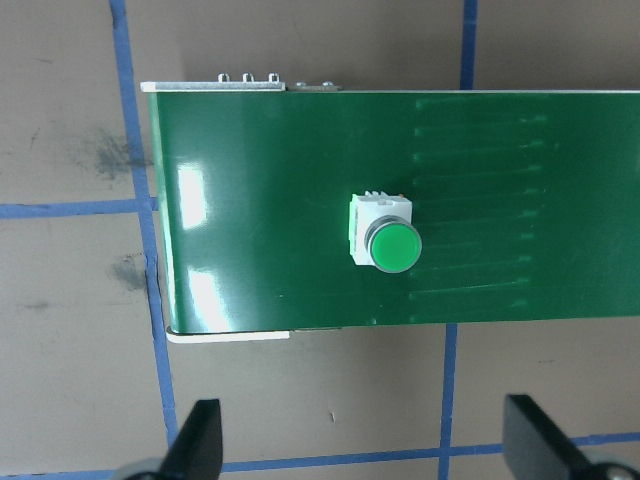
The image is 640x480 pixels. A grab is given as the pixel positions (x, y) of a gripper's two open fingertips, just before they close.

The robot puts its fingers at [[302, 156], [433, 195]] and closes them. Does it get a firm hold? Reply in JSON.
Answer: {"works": false, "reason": "slips"}

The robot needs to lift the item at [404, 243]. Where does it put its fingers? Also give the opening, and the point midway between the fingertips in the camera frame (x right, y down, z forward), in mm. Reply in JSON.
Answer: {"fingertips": [[334, 230], [424, 225]], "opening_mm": 54, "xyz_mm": [32, -5, 273]}

